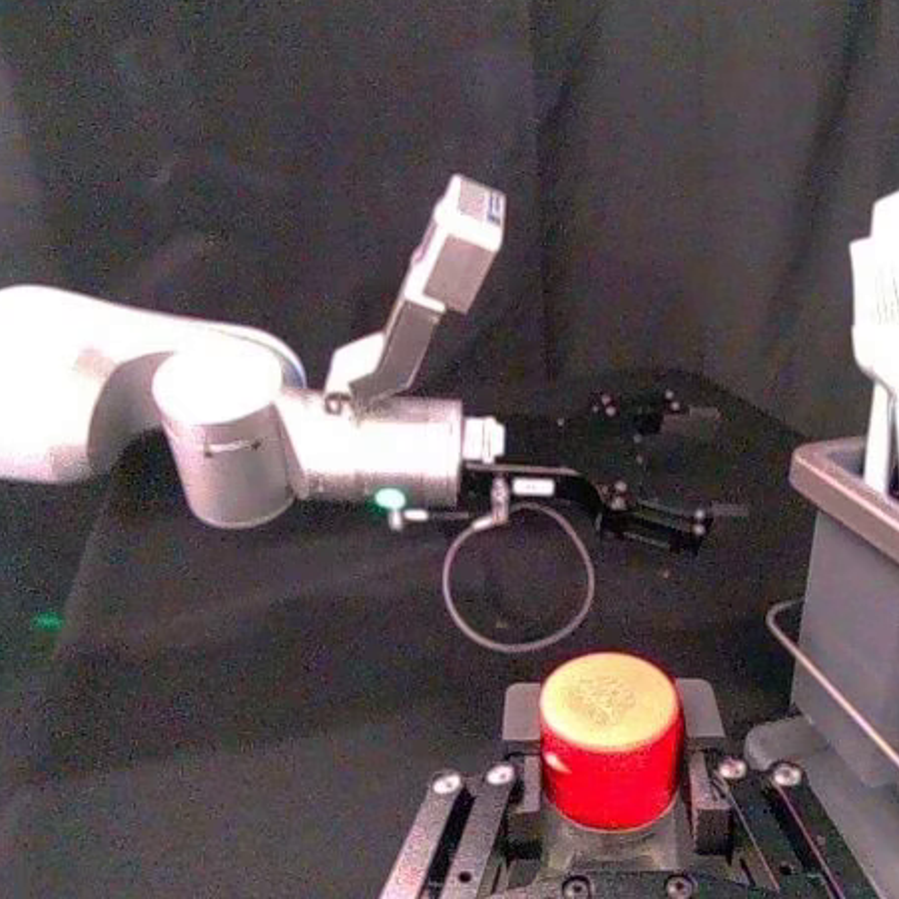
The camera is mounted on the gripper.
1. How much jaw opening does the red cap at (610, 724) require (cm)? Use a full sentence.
To fit around the red cap at (610, 724), the fingers should spread 2.5 cm.
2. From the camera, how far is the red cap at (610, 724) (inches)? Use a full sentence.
The red cap at (610, 724) sits 5.3 in from the camera.
